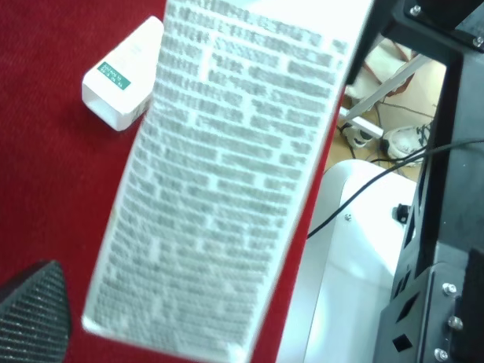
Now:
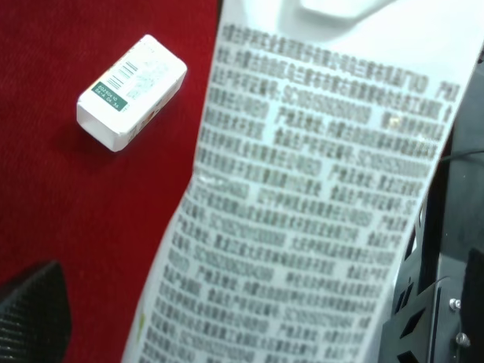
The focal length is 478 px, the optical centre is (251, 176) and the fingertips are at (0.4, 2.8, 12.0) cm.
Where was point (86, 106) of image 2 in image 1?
[90, 84]
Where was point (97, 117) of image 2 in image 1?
[100, 96]
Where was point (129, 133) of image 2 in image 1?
[132, 112]
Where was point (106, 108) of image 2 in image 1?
[110, 87]
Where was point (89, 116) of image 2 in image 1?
[93, 95]
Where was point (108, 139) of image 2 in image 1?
[112, 118]
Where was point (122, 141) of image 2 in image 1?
[125, 120]
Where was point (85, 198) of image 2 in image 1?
[89, 175]
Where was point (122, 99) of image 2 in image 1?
[126, 79]
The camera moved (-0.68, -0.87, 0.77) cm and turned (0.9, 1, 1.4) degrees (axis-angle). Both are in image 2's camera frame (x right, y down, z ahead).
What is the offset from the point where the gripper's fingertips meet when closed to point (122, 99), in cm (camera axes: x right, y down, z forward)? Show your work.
Same point in image 1: (126, 79)
Lens distortion: small
Corrected for the turn = (126, 79) rotated by (-0.9, -1, -1.4) degrees = (115, 90)
Disparity in y = 90 - 99 = -9 px, too small to triangulate
Depth by eye ≈ 35.0 cm
Right of the camera ≈ -9.3 cm
Down from the camera ≈ -5.6 cm
Offset = (right, down, depth) - fingertips = (-9.3, -5.6, 35.0) - (0.4, 2.8, 12.0) = (-9.7, -8.4, 23.0) cm
Between the fingers? no
